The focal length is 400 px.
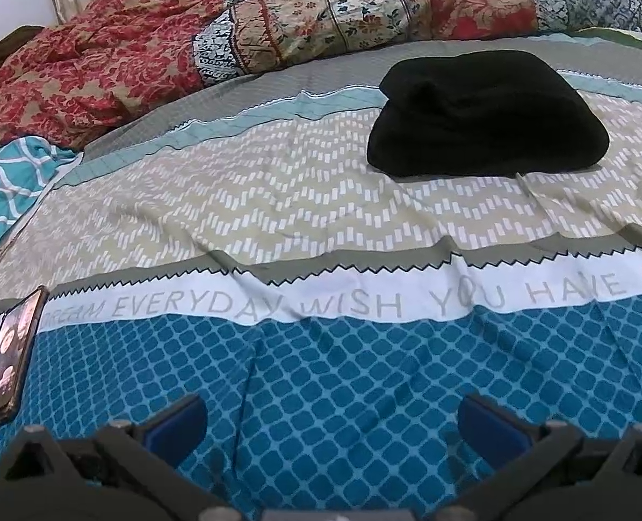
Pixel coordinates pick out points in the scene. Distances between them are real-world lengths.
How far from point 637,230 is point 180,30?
0.990m

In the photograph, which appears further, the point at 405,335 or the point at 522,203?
the point at 522,203

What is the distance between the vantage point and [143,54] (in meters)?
0.705

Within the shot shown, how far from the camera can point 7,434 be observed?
21.7cm

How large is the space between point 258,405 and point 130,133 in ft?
2.009

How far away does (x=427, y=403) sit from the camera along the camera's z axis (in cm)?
17.2

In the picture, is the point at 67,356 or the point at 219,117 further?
the point at 219,117

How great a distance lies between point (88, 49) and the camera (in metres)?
0.800

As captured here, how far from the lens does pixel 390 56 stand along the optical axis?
0.608 m

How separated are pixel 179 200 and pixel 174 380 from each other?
0.221 meters

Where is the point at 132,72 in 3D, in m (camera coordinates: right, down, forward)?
(-0.373, -0.382, 0.671)

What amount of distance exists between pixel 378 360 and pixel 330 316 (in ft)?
0.140

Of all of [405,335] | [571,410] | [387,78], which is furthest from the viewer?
[387,78]

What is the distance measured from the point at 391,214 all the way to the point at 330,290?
8.4 cm

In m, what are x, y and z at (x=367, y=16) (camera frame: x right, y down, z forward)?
(0.076, -0.432, 0.606)

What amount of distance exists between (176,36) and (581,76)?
0.851 m

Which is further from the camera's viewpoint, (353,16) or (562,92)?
(353,16)

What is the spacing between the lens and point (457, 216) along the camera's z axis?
0.275 meters

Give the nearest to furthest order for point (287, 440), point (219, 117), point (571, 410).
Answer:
point (571, 410)
point (287, 440)
point (219, 117)

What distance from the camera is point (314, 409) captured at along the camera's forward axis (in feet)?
0.594

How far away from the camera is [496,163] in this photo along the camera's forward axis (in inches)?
11.85

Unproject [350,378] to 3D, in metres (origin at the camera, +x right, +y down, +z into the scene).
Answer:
(0.015, 0.058, 0.194)

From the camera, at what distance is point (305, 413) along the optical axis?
180 millimetres
